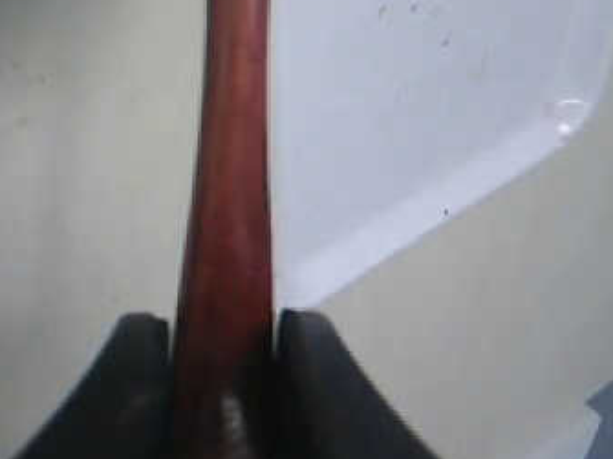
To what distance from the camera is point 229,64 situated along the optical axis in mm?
108

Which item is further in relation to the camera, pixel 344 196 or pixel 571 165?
pixel 571 165

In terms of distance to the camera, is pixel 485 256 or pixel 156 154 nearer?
pixel 156 154

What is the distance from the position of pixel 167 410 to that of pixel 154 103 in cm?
17.1

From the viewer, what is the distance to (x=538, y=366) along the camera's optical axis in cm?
64.7

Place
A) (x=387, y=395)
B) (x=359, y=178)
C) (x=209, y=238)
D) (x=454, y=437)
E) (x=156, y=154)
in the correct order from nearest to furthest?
(x=209, y=238), (x=156, y=154), (x=359, y=178), (x=387, y=395), (x=454, y=437)

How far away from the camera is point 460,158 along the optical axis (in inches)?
15.55

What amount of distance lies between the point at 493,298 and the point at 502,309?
0.069ft

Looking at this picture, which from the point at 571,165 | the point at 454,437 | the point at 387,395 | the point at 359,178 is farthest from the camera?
the point at 454,437

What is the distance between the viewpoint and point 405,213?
39.1 centimetres

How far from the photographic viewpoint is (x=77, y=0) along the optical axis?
0.732ft

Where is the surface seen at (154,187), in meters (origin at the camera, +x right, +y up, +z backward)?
(-0.049, 0.013, -0.286)

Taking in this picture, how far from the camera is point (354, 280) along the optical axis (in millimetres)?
388

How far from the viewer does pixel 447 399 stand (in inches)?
22.68

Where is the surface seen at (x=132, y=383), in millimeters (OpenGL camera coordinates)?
(-18, -16, -96)

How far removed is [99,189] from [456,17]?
14.6 cm

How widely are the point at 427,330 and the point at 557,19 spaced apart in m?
0.187

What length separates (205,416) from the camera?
0.111 metres

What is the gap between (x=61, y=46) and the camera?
22.9 centimetres

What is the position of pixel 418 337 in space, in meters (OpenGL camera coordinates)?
(0.058, -0.056, -0.491)

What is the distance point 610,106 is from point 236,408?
1.308 feet

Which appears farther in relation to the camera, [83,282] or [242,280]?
[83,282]

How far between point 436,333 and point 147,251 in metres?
0.240
